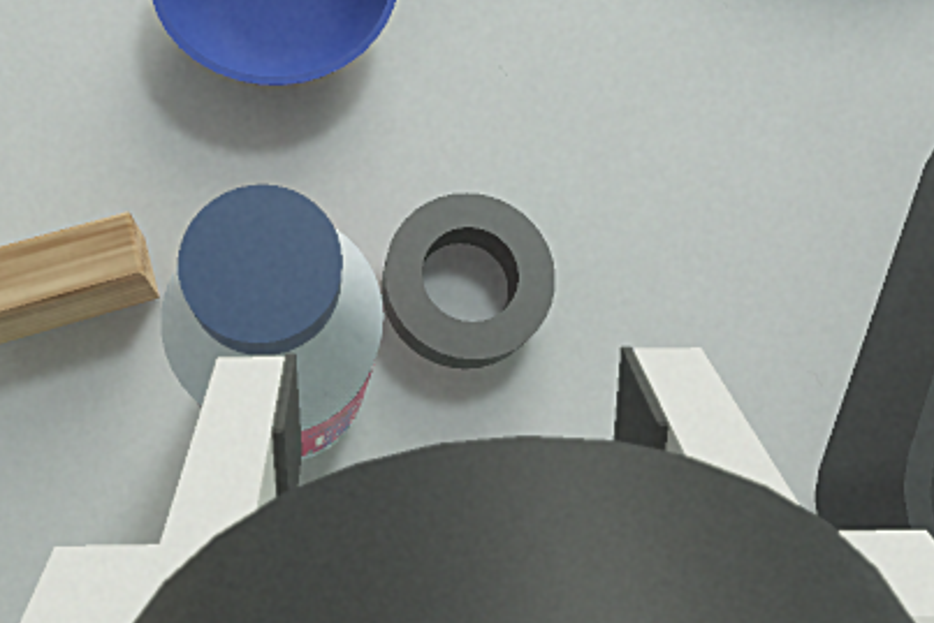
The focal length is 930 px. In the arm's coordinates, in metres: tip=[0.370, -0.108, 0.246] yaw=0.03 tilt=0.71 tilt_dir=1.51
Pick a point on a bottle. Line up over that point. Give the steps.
Bottle: pixel (274, 302)
Going straight down, the gripper lands at: (385, 468)
Gap right in the picture ~ -0.029 m
Gap up in the picture ~ 0.020 m
Picture right, in the arm's axes = (cos(yaw), sin(yaw)) = (cos(0.03), sin(0.03)) = (1.000, 0.030)
Picture up, in the arm's axes = (-sin(yaw), cos(yaw)) = (-0.030, 1.000)
Move = gap right * picture right + gap up * picture up = -0.029 * (1.000, 0.030) + 0.020 * (-0.030, 1.000) = (-0.030, 0.019) m
Target = tip + move = (0.370, -0.108) + (-0.030, 0.019) = (0.340, -0.089) m
Length of the move = sqrt((-0.030)**2 + 0.019**2) = 0.036 m
Lined up before moving (within 0.02 m)? 0.036 >= 0.02, so no
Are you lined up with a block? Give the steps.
Block: pixel (52, 281)
Going straight down, the gripper lands at: (385, 468)
Gap right in the picture ~ -0.102 m
Gap up in the picture ~ 0.055 m
Picture right, in the arm's axes = (cos(yaw), sin(yaw)) = (cos(0.03), sin(0.03)) = (1.000, 0.030)
Picture up, in the arm's axes = (-sin(yaw), cos(yaw)) = (-0.030, 1.000)
Move = gap right * picture right + gap up * picture up = -0.102 * (1.000, 0.030) + 0.055 * (-0.030, 1.000) = (-0.104, 0.052) m
Target = tip + move = (0.370, -0.108) + (-0.104, 0.052) = (0.266, -0.056) m
Length of the move = sqrt((-0.104)**2 + 0.052**2) = 0.116 m
Lined up (within 0.02 m)? 0.116 >= 0.02, so no
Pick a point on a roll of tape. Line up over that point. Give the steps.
Roll of tape: pixel (501, 244)
Going straight down, the gripper lands at: (385, 468)
Gap right in the picture ~ 0.040 m
Gap up in the picture ~ 0.071 m
Picture right, in the arm's axes = (cos(yaw), sin(yaw)) = (cos(0.03), sin(0.03)) = (1.000, 0.030)
Picture up, in the arm's axes = (-sin(yaw), cos(yaw)) = (-0.030, 1.000)
Move = gap right * picture right + gap up * picture up = 0.040 * (1.000, 0.030) + 0.071 * (-0.030, 1.000) = (0.038, 0.072) m
Target = tip + move = (0.370, -0.108) + (0.038, 0.072) = (0.408, -0.036) m
Length of the move = sqrt(0.038**2 + 0.072**2) = 0.081 m
Lined up before moving (within 0.02 m)? 0.081 >= 0.02, so no
